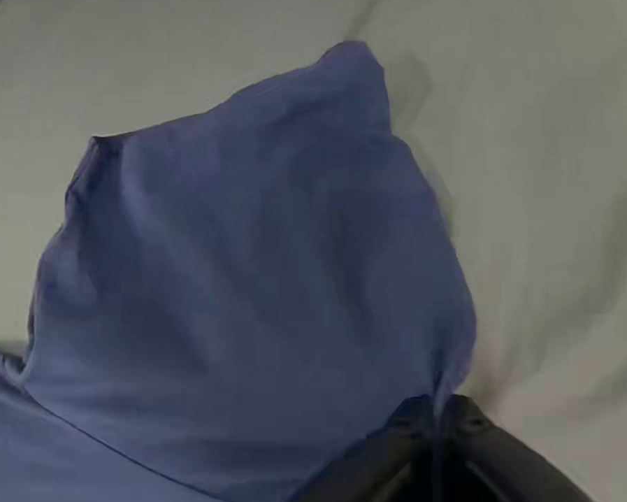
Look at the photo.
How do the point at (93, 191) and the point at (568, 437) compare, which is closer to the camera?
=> point at (568, 437)
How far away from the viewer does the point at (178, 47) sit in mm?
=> 233
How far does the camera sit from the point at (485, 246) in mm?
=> 128
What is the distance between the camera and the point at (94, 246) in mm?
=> 163
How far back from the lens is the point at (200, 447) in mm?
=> 123
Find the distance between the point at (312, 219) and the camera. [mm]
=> 144
